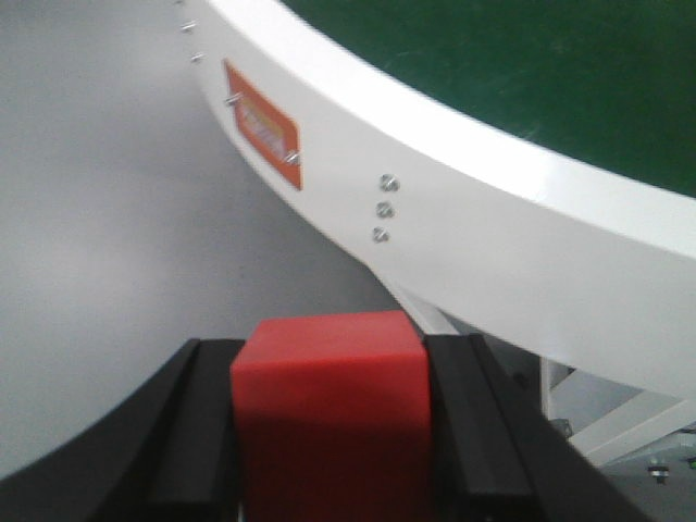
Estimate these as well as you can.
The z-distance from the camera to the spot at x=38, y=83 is 1.62 m.
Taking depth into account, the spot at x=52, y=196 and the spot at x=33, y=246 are 0.15 m apart.
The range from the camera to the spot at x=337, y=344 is 0.10 m.
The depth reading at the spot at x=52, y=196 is 1.37 m.
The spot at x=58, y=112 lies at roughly 1.54 m from the camera.
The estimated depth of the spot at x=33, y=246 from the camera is 1.28 m.
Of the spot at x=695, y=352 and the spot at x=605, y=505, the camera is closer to the spot at x=605, y=505.
